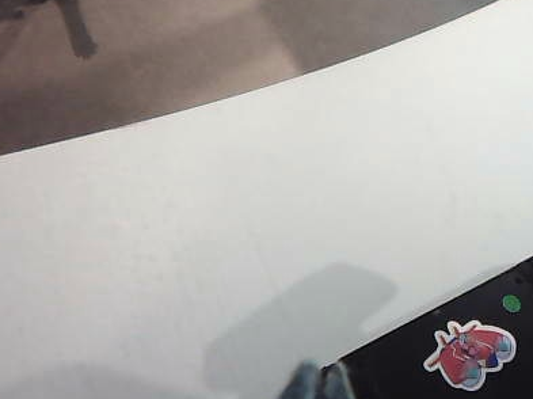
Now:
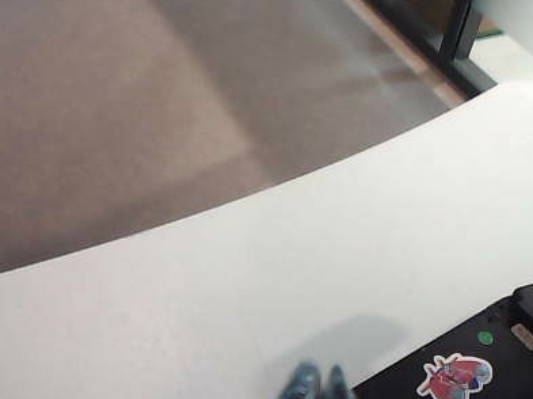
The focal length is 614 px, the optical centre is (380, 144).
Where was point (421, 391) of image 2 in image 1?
[428, 365]
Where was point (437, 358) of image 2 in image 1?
[451, 325]
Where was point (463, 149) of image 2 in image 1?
[503, 55]
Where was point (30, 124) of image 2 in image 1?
out of view
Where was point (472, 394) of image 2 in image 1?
[489, 373]
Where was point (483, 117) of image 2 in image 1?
[532, 14]
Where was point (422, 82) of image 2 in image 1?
out of view
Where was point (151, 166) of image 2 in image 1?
[150, 14]
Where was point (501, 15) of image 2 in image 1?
out of view
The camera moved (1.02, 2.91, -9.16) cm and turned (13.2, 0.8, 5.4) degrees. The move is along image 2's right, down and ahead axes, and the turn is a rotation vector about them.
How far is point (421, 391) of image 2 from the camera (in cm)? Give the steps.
In image 1: (428, 365)
Lens distortion: small
Corrected for the turn = (428, 365) rotated by (-13.2, -0.8, -5.4) degrees = (455, 536)
Shift in y = 536 - 391 = 145 px
Pixels from centre = 536 - 144 = 392 px
Depth = (focal length * move down - pixels from centre * move ahead) / shift = (614 * 2.91 - 392 * (-9.16)) / 145 = (1786.74 - (-3590.72)) / 145 = 5377.46 / 145 = 37.1 cm
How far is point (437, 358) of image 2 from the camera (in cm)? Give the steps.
In image 1: (451, 325)
Lens distortion: small
Corrected for the turn = (451, 325) rotated by (-13.2, -0.8, -5.4) degrees = (475, 484)
Shift in y = 484 - 358 = 126 px
Pixels from centre = 484 - 144 = 340 px
Depth = (focal length * move down - pixels from centre * move ahead) / shift = (614 * 2.91 - 340 * (-9.16)) / 126 = (1786.74 - (-3114.4)) / 126 = 4901.14 / 126 = 38.9 cm
